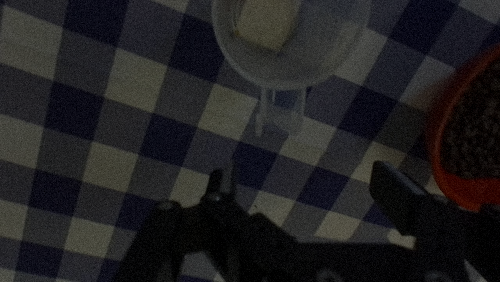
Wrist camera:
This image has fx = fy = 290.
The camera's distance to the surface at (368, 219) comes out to 30.6 cm.
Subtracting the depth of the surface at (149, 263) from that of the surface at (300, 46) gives 14.7 cm.
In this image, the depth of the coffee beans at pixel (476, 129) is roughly 24.7 cm.
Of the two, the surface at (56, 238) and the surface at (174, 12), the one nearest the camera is the surface at (174, 12).
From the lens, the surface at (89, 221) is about 27.8 cm away.
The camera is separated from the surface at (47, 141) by 24.6 cm.
